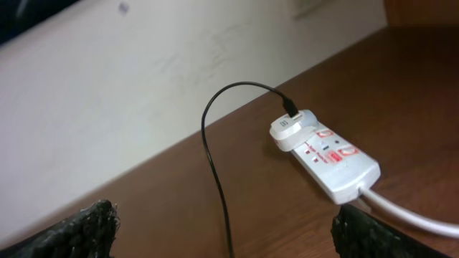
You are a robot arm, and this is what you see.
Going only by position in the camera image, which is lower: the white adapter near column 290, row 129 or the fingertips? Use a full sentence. The fingertips are lower in the camera image.
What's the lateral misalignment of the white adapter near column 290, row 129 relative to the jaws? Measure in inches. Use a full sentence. Seen from the wrist camera, the white adapter near column 290, row 129 is offset from the fingertips by 3.6 in to the right.
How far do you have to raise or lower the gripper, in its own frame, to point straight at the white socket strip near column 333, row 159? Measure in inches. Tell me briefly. Move 3.4 in down.
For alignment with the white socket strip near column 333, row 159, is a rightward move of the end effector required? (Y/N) Y
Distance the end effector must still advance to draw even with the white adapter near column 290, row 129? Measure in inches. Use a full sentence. Looking down the gripper's axis, the fingertips are behind the white adapter near column 290, row 129 by 9.5 in.
